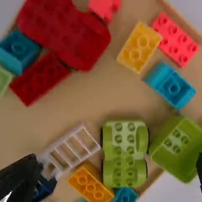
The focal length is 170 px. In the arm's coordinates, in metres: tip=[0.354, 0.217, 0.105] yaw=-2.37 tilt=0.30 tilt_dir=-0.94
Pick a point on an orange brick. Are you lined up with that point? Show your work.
Orange brick: pixel (89, 183)
Where the gripper would land: (114, 112)
Offset right in the picture ≈ -0.034 m
Offset up in the picture ≈ -0.092 m
Picture right, in the arm's axes = (cos(yaw), sin(yaw)) = (cos(-2.37), sin(-2.37)) = (-0.717, -0.697)
Picture up, in the arm's axes = (-sin(yaw), cos(yaw)) = (0.697, -0.717)
Move = offset right × picture right + offset up × picture up = -0.034 × (-0.717, -0.697) + (-0.092) × (0.697, -0.717) = (-0.040, 0.090) m
Goal = tip + move = (0.354, 0.217) + (-0.040, 0.090) = (0.314, 0.307) m
Distance to move = √((-0.040)² + 0.090²) = 0.098 m
Lined up (within 0.02 m)? 0.098 ≥ 0.02, so no
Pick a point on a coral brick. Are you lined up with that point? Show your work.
Coral brick: pixel (175, 40)
Where the gripper would land: (114, 112)
Offset right in the picture ≈ 0.077 m
Offset up in the picture ≈ 0.092 m
Picture right, in the arm's axes = (cos(yaw), sin(yaw)) = (cos(-2.37), sin(-2.37)) = (-0.717, -0.697)
Picture up, in the arm's axes = (-sin(yaw), cos(yaw)) = (0.697, -0.717)
Move = offset right × picture right + offset up × picture up = 0.077 × (-0.717, -0.697) + 0.092 × (0.697, -0.717) = (0.009, -0.120) m
Goal = tip + move = (0.354, 0.217) + (0.009, -0.120) = (0.363, 0.097) m
Distance to move = √(0.009² + (-0.120)²) = 0.120 m
Lined up (within 0.02 m)? 0.120 ≥ 0.02, so no
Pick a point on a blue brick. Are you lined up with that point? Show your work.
Blue brick: pixel (171, 86)
Where the gripper would land: (114, 112)
Offset right in the picture ≈ 0.069 m
Offset up in the picture ≈ 0.037 m
Picture right, in the arm's axes = (cos(yaw), sin(yaw)) = (cos(-2.37), sin(-2.37)) = (-0.717, -0.697)
Picture up, in the arm's axes = (-sin(yaw), cos(yaw)) = (0.697, -0.717)
Move = offset right × picture right + offset up × picture up = 0.069 × (-0.717, -0.697) + 0.037 × (0.697, -0.717) = (-0.024, -0.075) m
Goal = tip + move = (0.354, 0.217) + (-0.024, -0.075) = (0.330, 0.142) m
Distance to move = √((-0.024)² + (-0.075)²) = 0.079 m
Lined up (within 0.02 m)? 0.079 ≥ 0.02, so no
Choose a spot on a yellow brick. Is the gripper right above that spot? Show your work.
Yellow brick: pixel (139, 46)
Where the gripper would land: (114, 112)
Offset right in the picture ≈ 0.030 m
Offset up in the picture ≈ 0.081 m
Picture right, in the arm's axes = (cos(yaw), sin(yaw)) = (cos(-2.37), sin(-2.37)) = (-0.717, -0.697)
Picture up, in the arm's axes = (-sin(yaw), cos(yaw)) = (0.697, -0.717)
Move = offset right × picture right + offset up × picture up = 0.030 × (-0.717, -0.697) + 0.081 × (0.697, -0.717) = (0.035, -0.079) m
Goal = tip + move = (0.354, 0.217) + (0.035, -0.079) = (0.389, 0.138) m
Distance to move = √(0.035² + (-0.079)²) = 0.086 m
Lined up (within 0.02 m)? 0.086 ≥ 0.02, so no
